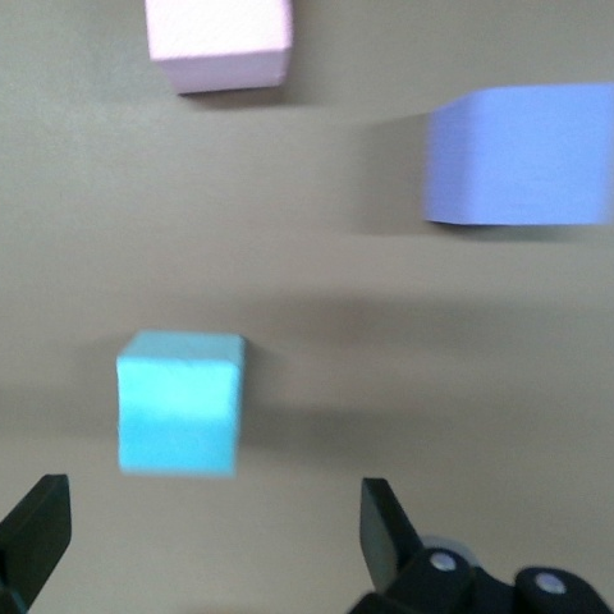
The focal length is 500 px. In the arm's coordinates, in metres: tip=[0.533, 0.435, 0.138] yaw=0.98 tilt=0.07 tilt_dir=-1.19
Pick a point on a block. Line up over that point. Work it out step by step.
Block: pixel (523, 154)
Spot straight below the gripper: (236, 395)
Gap right in the picture: about 0.132 m
Gap up in the picture: about 0.116 m
Picture right, in the arm's axes = (cos(yaw), sin(yaw)) = (cos(0.98), sin(0.98)) = (0.557, 0.830)
Picture up, in the arm's axes = (-sin(yaw), cos(yaw)) = (-0.830, 0.557)
Move = gap right * picture right + gap up * picture up = 0.132 * (0.557, 0.830) + 0.116 * (-0.830, 0.557) = (-0.023, 0.174) m
New position = tip + move = (0.533, 0.435) + (-0.023, 0.174) = (0.510, 0.609) m
Length of the move = sqrt((-0.023)^2 + 0.174^2) = 0.176 m
Lined up to begin with (within 0.02 m)? 0.176 >= 0.02, so no
